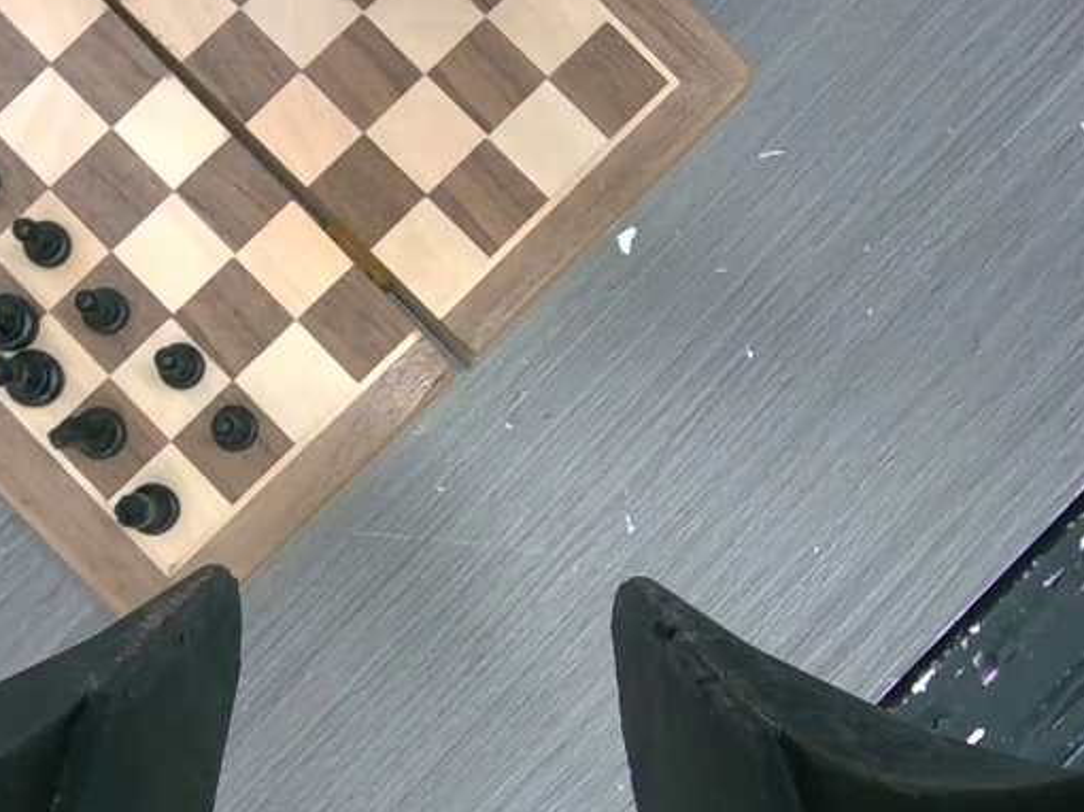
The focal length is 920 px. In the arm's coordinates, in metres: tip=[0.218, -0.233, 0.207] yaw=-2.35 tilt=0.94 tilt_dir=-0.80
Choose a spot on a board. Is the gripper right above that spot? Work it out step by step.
Board: pixel (472, 113)
Going straight down, the gripper lands at: (416, 565)
Gap right in the picture ≈ 0.019 m
Gap up in the picture ≈ 0.156 m
Picture right, in the arm's axes = (cos(yaw), sin(yaw)) = (cos(-2.35), sin(-2.35)) = (-0.703, -0.711)
Picture up, in the arm's axes = (-sin(yaw), cos(yaw)) = (0.711, -0.703)
Move = gap right × picture right + gap up × picture up = 0.019 × (-0.703, -0.711) + 0.156 × (0.711, -0.703) = (0.098, -0.123) m
Goal = tip + move = (0.218, -0.233) + (0.098, -0.123) = (0.316, -0.356) m
Length of the move = √(0.098² + (-0.123)²) = 0.157 m
Lined up (within 0.02 m)? 0.157 ≥ 0.02, so no
